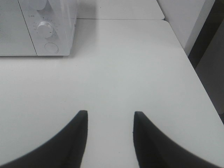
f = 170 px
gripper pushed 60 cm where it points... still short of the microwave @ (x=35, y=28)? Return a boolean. false
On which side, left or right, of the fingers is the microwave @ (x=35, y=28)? left
